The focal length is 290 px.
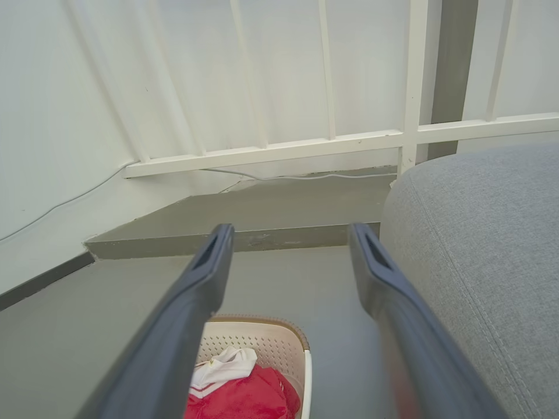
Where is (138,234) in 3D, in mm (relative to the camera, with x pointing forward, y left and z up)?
(882, 437, -77)

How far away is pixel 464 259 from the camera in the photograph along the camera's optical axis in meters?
0.27

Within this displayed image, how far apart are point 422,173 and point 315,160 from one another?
60.0 centimetres

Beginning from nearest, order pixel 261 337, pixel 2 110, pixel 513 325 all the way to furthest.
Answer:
pixel 513 325
pixel 261 337
pixel 2 110

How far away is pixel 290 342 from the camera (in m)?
0.45

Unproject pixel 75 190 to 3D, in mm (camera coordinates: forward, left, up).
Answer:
(825, 596, 55)

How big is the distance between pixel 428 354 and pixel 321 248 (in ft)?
2.41

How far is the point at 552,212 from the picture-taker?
0.873 feet

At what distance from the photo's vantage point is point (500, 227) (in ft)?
0.91

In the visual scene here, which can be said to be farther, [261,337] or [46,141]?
[46,141]

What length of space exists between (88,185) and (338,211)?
0.74 m

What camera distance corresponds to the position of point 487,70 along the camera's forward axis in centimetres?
75.7

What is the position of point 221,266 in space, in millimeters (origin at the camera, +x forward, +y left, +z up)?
(90, 18, -18)

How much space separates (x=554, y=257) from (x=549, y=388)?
11.2cm

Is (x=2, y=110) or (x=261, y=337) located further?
(x=2, y=110)

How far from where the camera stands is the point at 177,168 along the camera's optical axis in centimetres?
86.2

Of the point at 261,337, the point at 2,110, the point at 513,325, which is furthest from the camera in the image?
the point at 2,110

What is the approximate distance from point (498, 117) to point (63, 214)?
1219 mm

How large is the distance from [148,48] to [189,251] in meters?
0.60

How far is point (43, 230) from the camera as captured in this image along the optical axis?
31.86 inches

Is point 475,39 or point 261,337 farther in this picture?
point 475,39

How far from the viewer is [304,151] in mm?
785

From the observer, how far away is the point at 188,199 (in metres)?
1.03
